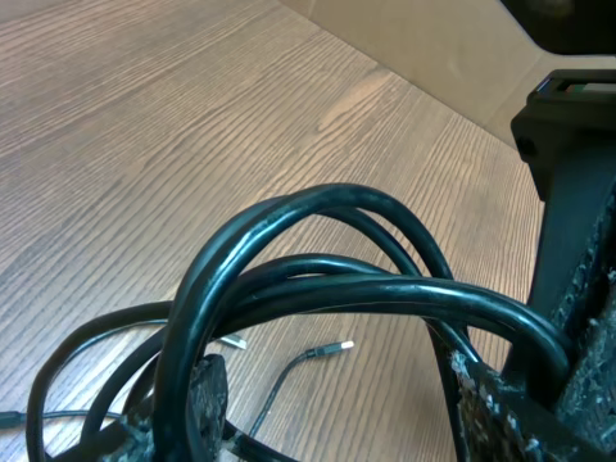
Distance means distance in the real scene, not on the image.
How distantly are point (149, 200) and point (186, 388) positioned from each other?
41.7 centimetres

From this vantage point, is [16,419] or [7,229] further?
[7,229]

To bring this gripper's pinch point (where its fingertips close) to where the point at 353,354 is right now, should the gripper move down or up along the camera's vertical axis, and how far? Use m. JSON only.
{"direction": "down", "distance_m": 0.093}

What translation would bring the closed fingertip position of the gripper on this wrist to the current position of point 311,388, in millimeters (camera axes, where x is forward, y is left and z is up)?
(299, 5, -114)

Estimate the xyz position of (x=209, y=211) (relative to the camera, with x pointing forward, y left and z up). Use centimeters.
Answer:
(47.5, 10.7, 2.2)

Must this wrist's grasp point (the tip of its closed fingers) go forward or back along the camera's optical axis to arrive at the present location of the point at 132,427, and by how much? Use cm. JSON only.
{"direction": "back", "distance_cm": 3.1}

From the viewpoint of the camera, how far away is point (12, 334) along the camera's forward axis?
0.36 m

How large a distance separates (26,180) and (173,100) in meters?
0.20

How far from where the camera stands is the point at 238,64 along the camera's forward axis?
637 millimetres

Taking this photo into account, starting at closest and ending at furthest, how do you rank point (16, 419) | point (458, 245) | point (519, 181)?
point (16, 419)
point (458, 245)
point (519, 181)

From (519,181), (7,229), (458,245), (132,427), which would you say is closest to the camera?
(132,427)

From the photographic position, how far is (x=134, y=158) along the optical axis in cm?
48.7

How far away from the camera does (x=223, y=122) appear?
0.56 m

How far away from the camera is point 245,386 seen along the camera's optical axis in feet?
1.25

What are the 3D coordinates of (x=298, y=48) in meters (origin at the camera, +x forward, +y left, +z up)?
(0.712, 0.015, 0.310)

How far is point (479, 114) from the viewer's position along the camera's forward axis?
28.87 inches

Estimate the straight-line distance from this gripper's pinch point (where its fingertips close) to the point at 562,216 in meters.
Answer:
0.07

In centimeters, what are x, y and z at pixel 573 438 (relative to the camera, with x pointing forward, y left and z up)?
(5.7, -3.9, -3.1)

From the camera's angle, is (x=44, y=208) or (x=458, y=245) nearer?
(x=44, y=208)

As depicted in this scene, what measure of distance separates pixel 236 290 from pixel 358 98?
0.65 metres

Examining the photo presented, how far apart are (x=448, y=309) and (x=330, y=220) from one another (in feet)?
1.43

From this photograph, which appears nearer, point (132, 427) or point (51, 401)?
point (132, 427)

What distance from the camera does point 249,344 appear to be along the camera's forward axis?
1.321 ft

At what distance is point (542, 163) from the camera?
0.13 metres

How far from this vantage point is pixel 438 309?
8.3 cm

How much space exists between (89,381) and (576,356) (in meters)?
0.36

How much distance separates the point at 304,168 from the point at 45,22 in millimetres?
381
